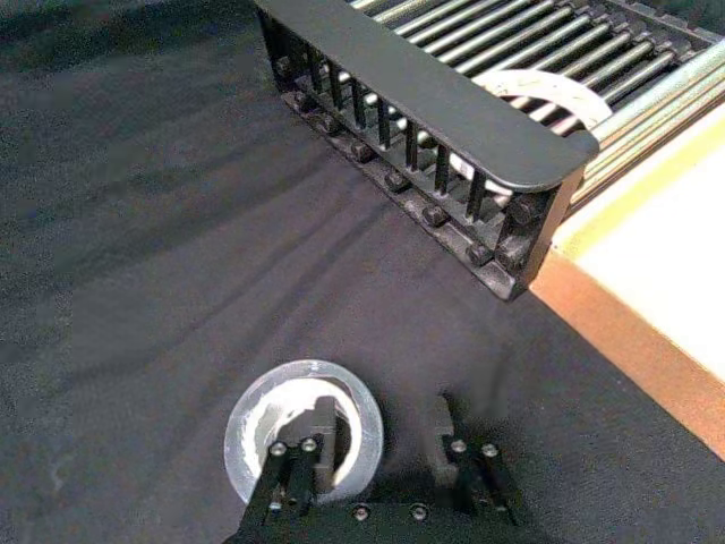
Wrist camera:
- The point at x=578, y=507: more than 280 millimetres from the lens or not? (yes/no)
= no
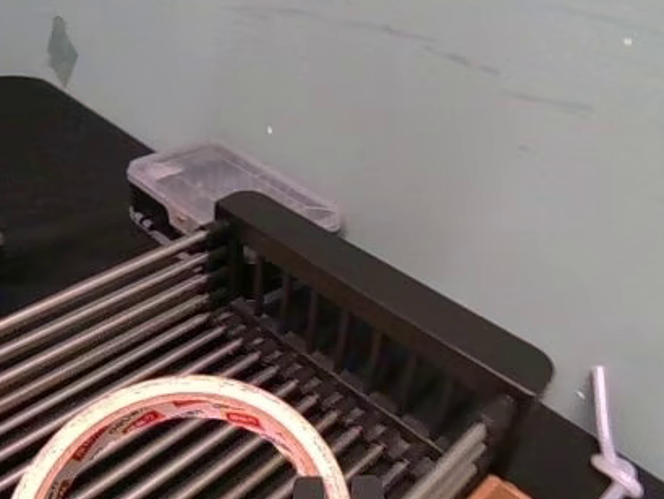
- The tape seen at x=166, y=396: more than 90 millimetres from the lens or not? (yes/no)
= yes
